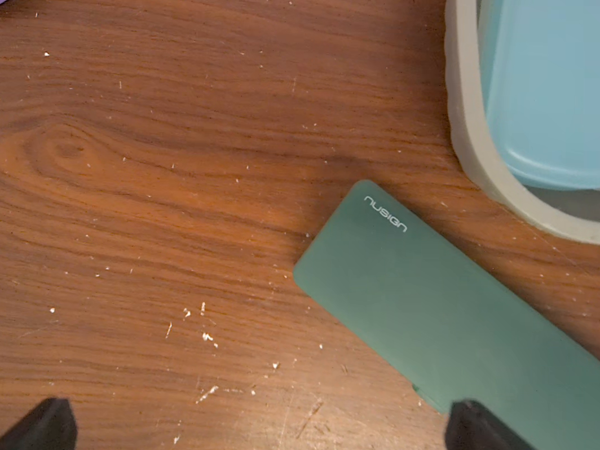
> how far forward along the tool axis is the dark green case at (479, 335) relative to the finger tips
0.082 m.
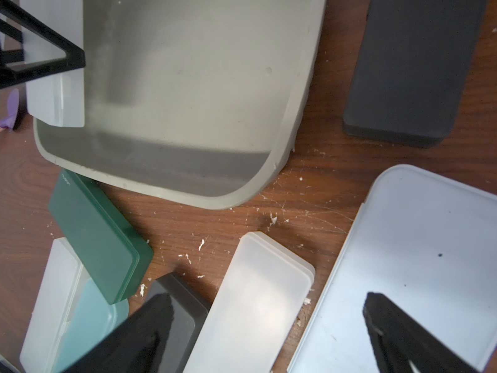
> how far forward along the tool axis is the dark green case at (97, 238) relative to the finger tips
0.143 m.
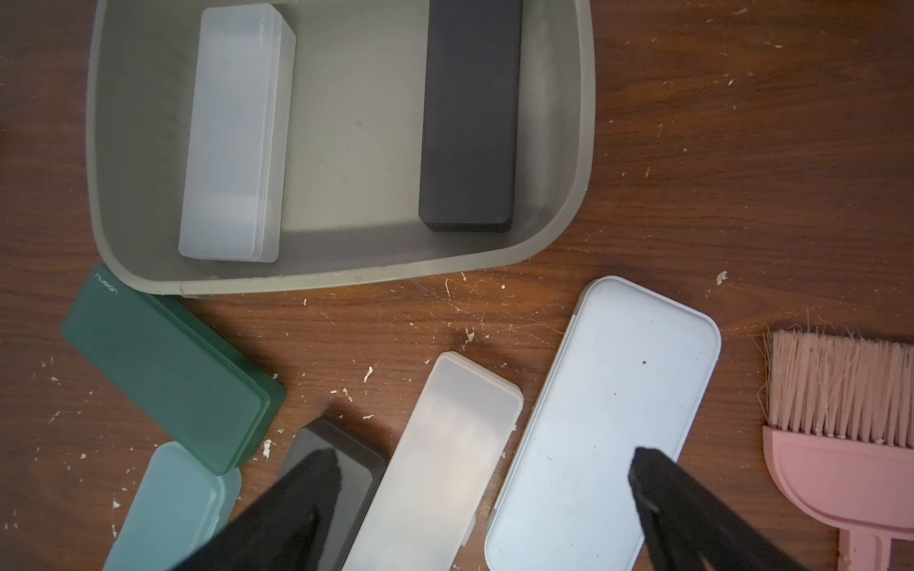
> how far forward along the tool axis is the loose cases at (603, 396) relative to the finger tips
0.096 m.
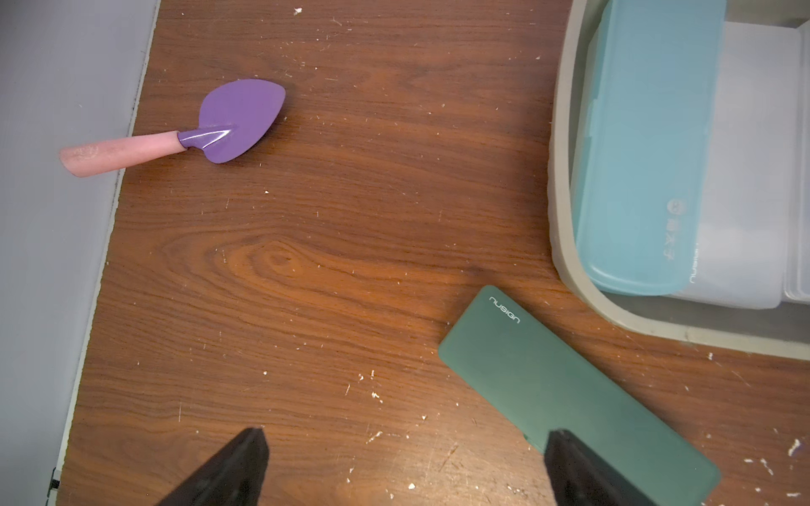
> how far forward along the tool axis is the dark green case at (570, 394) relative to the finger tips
0.083 m.
